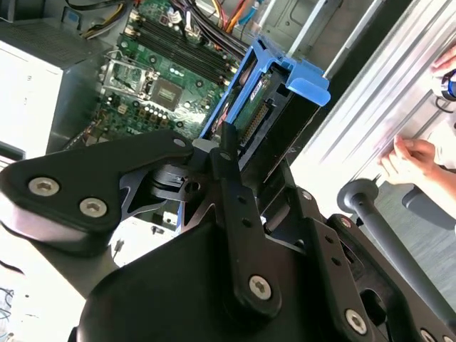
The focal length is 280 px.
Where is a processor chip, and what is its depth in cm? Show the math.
Pixel: (167, 92)
Opposite edges: (153, 87), (179, 100)
Apparent span = sqrt((179 - 153)^2 + (100 - 87)^2) = 29 px
Real span: about 4.3 cm
Depth = focal length * real span / apparent span = 280 * 4.3 / 29 = 41.5 cm
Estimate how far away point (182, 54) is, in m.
0.401
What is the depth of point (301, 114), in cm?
12.8
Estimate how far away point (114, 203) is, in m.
0.072
